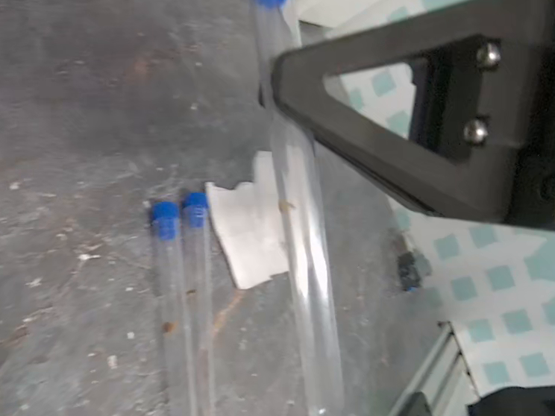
Tell me which of the point at [59, 277] and the point at [116, 158] is more distant from the lens.
a. the point at [116, 158]
b. the point at [59, 277]
=> a. the point at [116, 158]
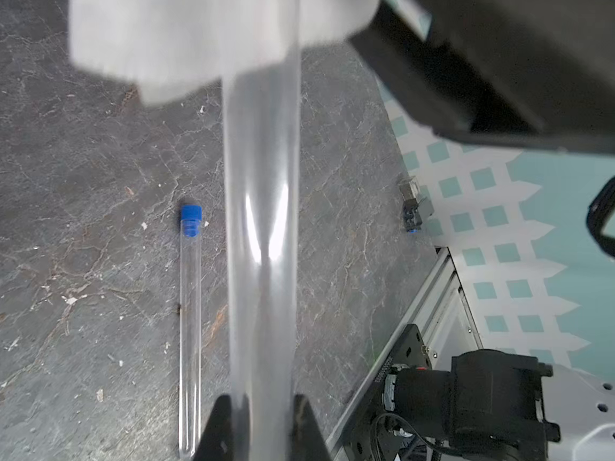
Tell me which of the point at [13, 302] and the point at [503, 420] is more distant from the lens.
a. the point at [503, 420]
b. the point at [13, 302]
=> a. the point at [503, 420]
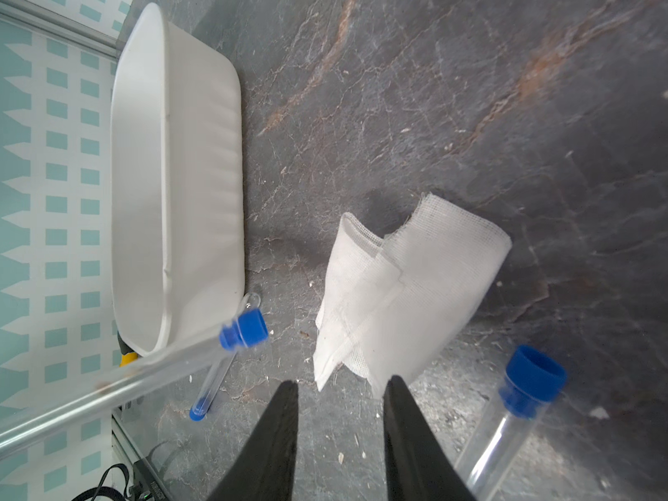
Tell me which of the point at [210, 92] and the point at [41, 224] is more distant from the lens.
a. the point at [41, 224]
b. the point at [210, 92]
=> a. the point at [41, 224]
